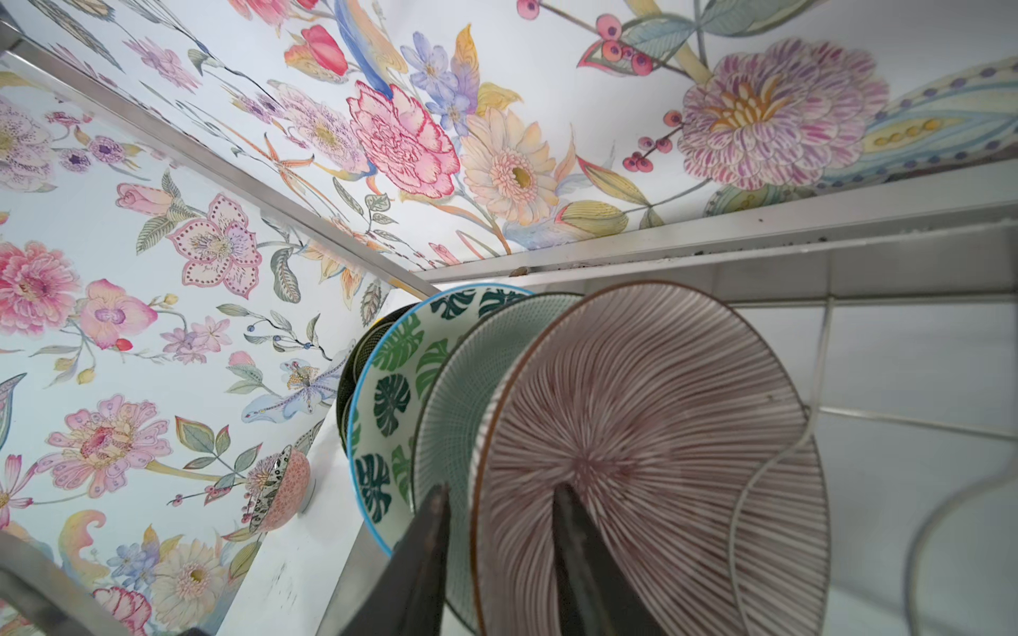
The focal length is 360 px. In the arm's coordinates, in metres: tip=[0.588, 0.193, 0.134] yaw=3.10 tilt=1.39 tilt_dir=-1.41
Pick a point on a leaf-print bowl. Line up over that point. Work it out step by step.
Leaf-print bowl: pixel (411, 352)
Going straight down, the gripper lands at: (623, 554)
Error right in the picture: about -0.049 m
Error up in the picture: about 0.075 m
Picture right, in the arm's axes = (cos(yaw), sin(yaw)) = (cos(3.10), sin(3.10)) = (-0.999, 0.042)
Picture up, in the arm's axes = (-sin(yaw), cos(yaw)) = (-0.042, -0.999)
Move = error right * picture right + error up * picture up = -0.049 * (-0.999, 0.042) + 0.075 * (-0.042, -0.999) = (0.046, -0.077) m
Goal = tip + move = (0.588, 0.193) + (0.046, -0.077) = (0.634, 0.116) m
Length of the move = sqrt(0.046^2 + (-0.077)^2) = 0.090 m
Already lined up (within 0.02 m)? 0.090 >= 0.02, so no
